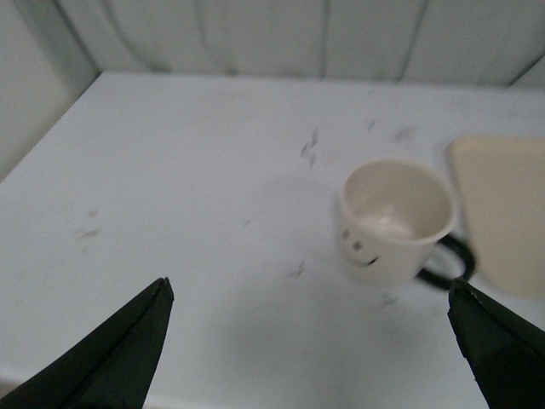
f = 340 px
Question: distance from camera to the spot at (59, 151) (inches)?
Answer: About 19.1 inches.

Question: What distance is the spot at (455, 29) from the camera at (inches)?
Answer: About 17.6 inches.

Question: depth from camera for the spot at (205, 127)
Answer in inches.
Answer: About 19.5 inches.

